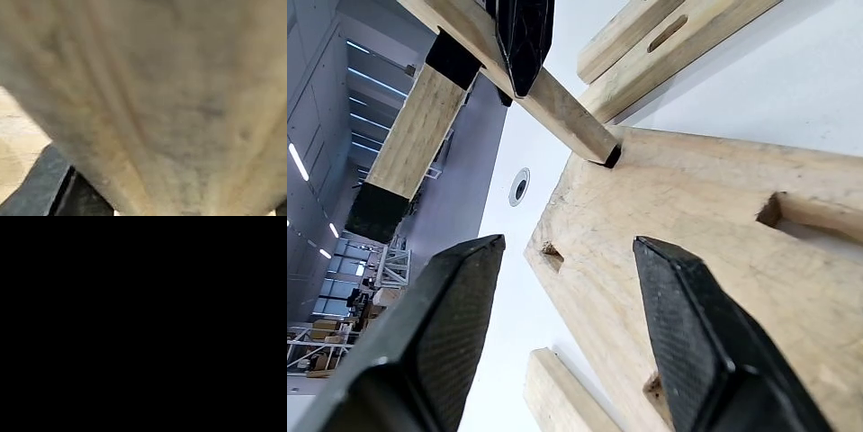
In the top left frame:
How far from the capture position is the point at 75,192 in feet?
0.218

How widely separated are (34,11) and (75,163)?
0.030 m

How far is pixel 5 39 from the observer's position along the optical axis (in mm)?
42

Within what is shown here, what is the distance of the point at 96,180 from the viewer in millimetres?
64

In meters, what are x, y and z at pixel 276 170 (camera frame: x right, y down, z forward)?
(0.023, 0.011, 0.057)

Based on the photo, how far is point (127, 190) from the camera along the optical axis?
0.066 meters

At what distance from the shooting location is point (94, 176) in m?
0.063

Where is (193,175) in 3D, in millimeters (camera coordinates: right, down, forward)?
(9, 12, 58)

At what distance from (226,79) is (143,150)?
2.1 cm

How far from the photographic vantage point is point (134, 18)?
3.7 centimetres

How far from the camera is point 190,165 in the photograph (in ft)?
0.183

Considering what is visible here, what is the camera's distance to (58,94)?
0.048m

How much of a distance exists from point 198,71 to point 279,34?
0.034 feet

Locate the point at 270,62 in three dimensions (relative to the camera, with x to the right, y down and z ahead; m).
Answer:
(0.015, -0.006, 0.039)

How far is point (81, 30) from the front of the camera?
0.041m
